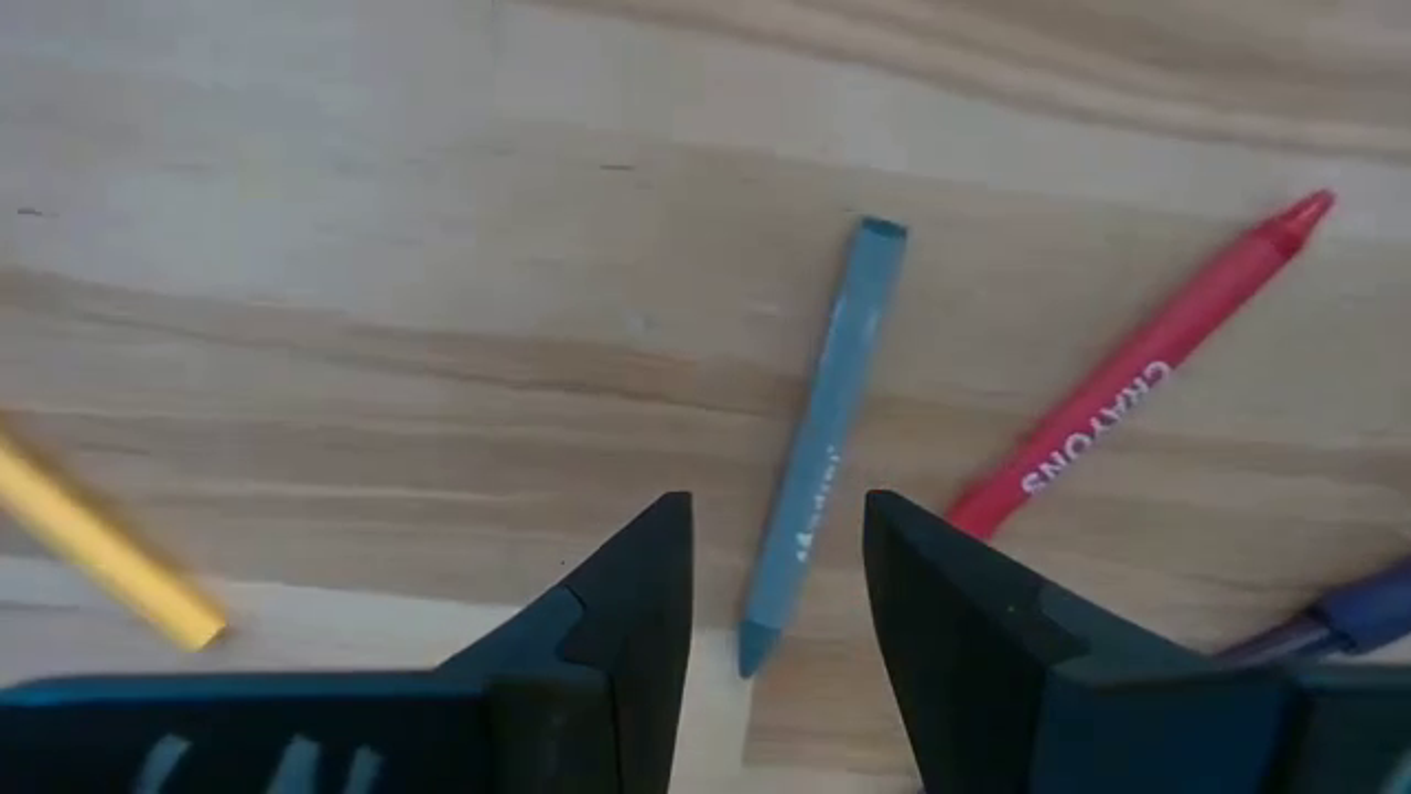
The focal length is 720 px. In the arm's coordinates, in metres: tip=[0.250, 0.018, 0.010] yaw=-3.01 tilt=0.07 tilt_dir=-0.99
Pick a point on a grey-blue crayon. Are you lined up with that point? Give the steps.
Grey-blue crayon: pixel (821, 444)
Where the gripper would land: (779, 462)
Error right in the picture ≈ 0.008 m
Error up in the picture ≈ 0.004 m
Picture right, in the arm's axes = (cos(yaw), sin(yaw)) = (cos(-3.01), sin(-3.01)) = (-0.991, -0.131)
Picture up, in the arm's axes = (-sin(yaw), cos(yaw)) = (0.131, -0.991)
Move = error right × picture right + error up × picture up = 0.008 × (-0.991, -0.131) + 0.004 × (0.131, -0.991) = (-0.007, -0.005) m
New position = tip + move = (0.250, 0.018) + (-0.007, -0.005) = (0.243, 0.013) m
Length of the move = √((-0.007)² + (-0.005)²) = 0.009 m
Lined up (within 0.02 m)? 0.009 < 0.02, so yes
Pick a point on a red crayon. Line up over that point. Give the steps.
Red crayon: pixel (1147, 376)
Where the gripper would land: (779, 462)
Error right in the picture ≈ 0.064 m
Error up in the picture ≈ 0.018 m
Picture right, in the arm's axes = (cos(yaw), sin(yaw)) = (cos(-3.01), sin(-3.01)) = (-0.991, -0.131)
Picture up, in the arm's axes = (-sin(yaw), cos(yaw)) = (0.131, -0.991)
Move = error right × picture right + error up × picture up = 0.064 × (-0.991, -0.131) + 0.018 × (0.131, -0.991) = (-0.061, -0.026) m
New position = tip + move = (0.250, 0.018) + (-0.061, -0.026) = (0.189, -0.008) m
Length of the move = √((-0.061)² + (-0.026)²) = 0.066 m
Lined up before moving (within 0.02 m)? 0.066 ≥ 0.02, so no
